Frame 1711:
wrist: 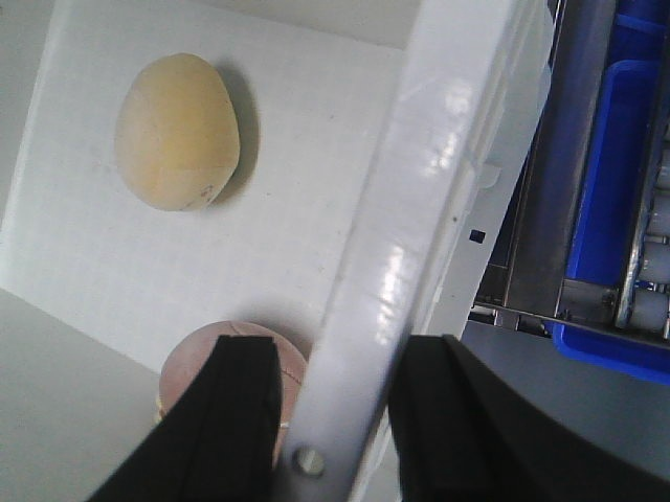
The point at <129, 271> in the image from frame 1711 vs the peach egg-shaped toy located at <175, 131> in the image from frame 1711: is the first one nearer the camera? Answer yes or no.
No.
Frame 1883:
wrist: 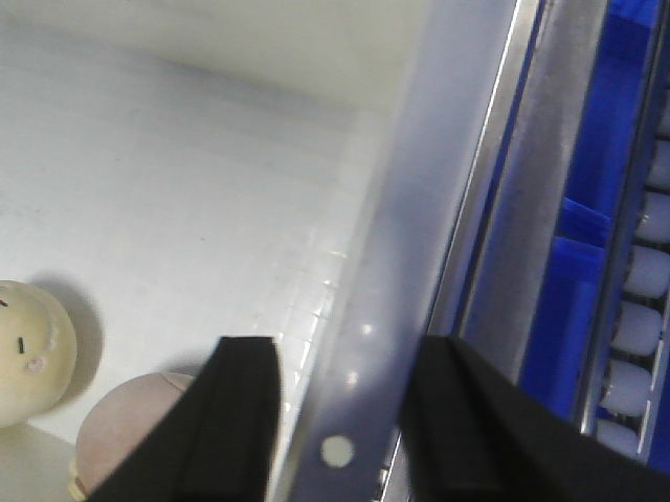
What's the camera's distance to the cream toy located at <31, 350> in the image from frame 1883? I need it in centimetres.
26
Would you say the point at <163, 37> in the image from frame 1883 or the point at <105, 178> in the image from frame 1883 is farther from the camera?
point at <105, 178> in the image from frame 1883
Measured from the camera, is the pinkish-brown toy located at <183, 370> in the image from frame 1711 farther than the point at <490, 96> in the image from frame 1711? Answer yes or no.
Yes.
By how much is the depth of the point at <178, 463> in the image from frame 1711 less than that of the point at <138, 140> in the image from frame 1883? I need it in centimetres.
28
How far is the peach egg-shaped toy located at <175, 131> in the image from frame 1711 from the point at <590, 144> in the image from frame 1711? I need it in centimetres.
26
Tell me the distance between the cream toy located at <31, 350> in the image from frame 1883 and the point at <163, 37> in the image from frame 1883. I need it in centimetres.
19
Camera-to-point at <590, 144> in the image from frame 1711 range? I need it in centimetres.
33
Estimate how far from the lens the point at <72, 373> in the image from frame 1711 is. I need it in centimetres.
34
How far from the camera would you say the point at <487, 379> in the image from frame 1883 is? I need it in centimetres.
9
